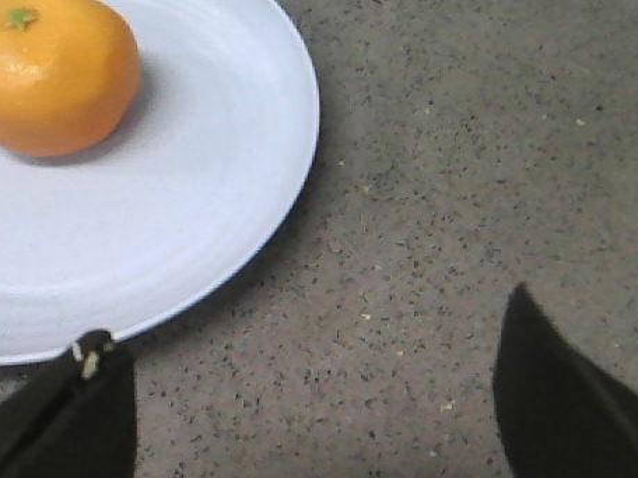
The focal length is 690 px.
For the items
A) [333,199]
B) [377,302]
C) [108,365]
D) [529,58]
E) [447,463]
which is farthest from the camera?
[529,58]

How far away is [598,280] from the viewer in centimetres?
29.1

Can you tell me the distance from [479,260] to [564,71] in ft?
0.403

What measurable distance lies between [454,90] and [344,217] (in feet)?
0.305

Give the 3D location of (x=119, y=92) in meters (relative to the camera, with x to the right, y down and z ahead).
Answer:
(-0.081, -0.059, 0.274)

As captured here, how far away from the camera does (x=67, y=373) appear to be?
0.096 meters

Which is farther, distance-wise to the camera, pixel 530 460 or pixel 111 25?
pixel 111 25

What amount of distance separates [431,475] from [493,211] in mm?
115

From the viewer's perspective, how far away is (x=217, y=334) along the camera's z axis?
26.6cm

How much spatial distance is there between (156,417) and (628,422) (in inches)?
7.71

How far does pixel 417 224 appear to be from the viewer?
11.68 inches

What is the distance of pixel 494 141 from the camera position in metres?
0.321

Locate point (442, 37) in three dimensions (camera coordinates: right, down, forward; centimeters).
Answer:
(6.4, -10.5, 35.2)

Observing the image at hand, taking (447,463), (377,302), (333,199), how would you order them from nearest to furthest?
(447,463), (377,302), (333,199)

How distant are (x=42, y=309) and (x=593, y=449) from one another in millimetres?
219

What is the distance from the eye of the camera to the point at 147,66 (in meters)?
0.323

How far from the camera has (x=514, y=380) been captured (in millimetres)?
108

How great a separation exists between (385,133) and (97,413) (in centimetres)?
24.0

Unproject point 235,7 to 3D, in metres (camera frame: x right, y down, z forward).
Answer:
(-0.040, -0.110, 0.321)

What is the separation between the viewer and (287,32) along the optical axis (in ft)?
1.001

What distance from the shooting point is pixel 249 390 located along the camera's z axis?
0.257 meters

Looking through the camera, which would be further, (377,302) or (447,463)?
(377,302)
